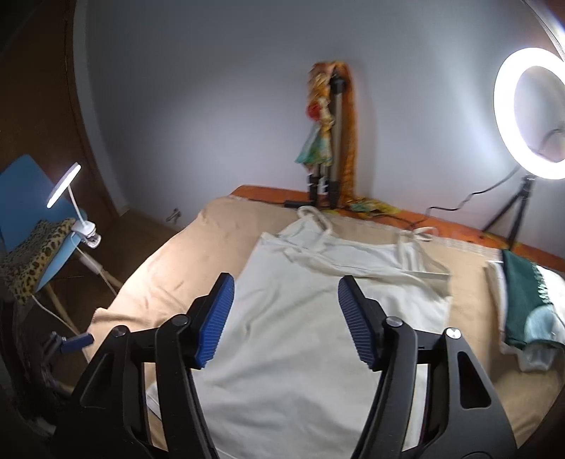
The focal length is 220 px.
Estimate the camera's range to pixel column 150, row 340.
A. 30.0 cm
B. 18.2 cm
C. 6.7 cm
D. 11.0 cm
C
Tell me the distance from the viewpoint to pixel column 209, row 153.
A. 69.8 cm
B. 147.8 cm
A
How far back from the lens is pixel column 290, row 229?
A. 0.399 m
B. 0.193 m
A
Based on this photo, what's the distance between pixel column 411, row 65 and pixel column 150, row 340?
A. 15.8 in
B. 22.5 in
B
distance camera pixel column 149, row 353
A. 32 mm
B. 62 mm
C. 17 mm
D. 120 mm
B
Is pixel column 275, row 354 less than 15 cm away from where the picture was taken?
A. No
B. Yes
A
